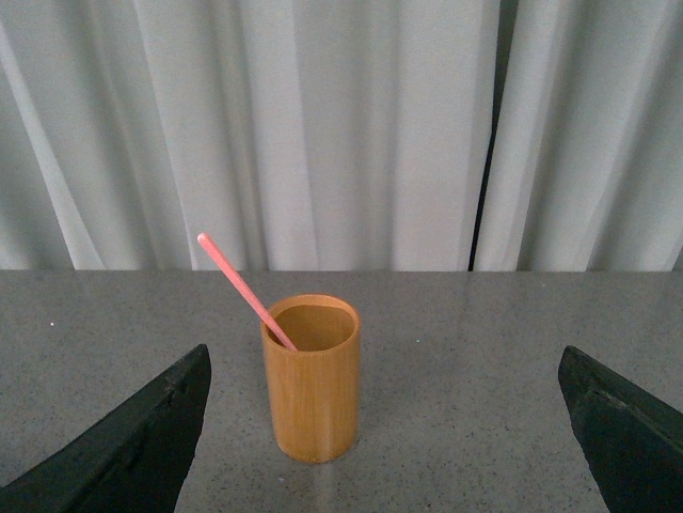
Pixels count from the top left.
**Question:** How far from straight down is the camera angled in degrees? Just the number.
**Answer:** 61

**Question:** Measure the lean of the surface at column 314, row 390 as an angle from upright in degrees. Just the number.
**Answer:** 1

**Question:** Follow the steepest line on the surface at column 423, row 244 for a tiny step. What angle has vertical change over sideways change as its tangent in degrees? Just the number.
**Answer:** 86

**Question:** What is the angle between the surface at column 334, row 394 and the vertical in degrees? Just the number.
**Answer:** 0

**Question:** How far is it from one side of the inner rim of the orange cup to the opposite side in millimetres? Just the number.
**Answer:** 73

